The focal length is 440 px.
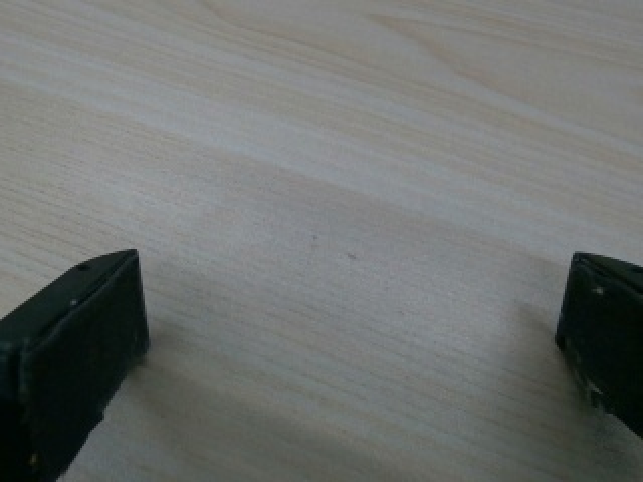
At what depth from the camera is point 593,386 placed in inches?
3.27

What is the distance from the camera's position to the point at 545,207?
117 millimetres

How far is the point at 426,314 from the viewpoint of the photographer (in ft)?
0.338

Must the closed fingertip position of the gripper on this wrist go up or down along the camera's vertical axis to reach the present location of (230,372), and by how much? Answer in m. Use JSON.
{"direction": "down", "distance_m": 0.023}

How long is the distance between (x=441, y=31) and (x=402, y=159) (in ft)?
0.185

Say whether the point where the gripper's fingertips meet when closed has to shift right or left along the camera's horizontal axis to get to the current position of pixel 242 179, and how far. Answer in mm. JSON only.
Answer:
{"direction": "left", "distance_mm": 28}

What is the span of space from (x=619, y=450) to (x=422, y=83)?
0.352 feet

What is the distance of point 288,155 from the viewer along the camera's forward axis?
0.122m

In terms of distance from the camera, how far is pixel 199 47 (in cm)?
14.2

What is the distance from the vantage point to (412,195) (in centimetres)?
11.8

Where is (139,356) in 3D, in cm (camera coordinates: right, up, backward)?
(-4.0, -2.5, -9.4)

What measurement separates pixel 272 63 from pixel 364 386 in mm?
102

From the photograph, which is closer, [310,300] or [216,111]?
[310,300]

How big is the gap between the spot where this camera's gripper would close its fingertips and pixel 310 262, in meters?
0.010

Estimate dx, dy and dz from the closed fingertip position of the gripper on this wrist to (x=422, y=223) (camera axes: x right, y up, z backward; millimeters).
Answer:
(20, 11, -1)

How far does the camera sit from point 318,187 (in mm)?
118

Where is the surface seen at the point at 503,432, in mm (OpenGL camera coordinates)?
(38, -40, -92)

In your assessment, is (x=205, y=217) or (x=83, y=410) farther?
(x=205, y=217)

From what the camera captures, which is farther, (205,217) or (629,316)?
(205,217)

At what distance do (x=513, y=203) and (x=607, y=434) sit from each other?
0.057 meters

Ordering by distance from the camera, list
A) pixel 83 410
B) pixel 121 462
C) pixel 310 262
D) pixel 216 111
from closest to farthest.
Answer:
pixel 83 410
pixel 121 462
pixel 310 262
pixel 216 111

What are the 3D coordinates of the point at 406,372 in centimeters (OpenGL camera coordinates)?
(1.9, -2.9, -9.7)

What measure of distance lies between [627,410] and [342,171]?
0.265 ft

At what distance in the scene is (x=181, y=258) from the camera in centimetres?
10.8

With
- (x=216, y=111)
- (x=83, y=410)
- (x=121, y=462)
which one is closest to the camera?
(x=83, y=410)

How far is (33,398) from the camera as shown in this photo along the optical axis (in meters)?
0.054
